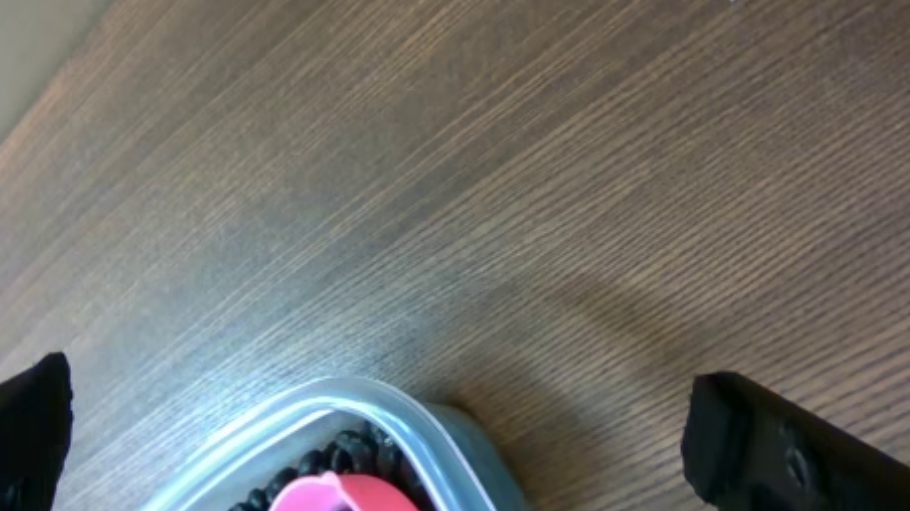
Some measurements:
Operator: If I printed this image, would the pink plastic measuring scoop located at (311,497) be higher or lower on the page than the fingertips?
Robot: lower
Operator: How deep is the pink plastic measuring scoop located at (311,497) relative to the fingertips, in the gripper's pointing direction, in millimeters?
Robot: 82 millimeters
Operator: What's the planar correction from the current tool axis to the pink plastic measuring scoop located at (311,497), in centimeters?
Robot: left: 2.7 centimeters, down: 12.5 centimeters
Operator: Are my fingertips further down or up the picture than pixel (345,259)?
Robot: down
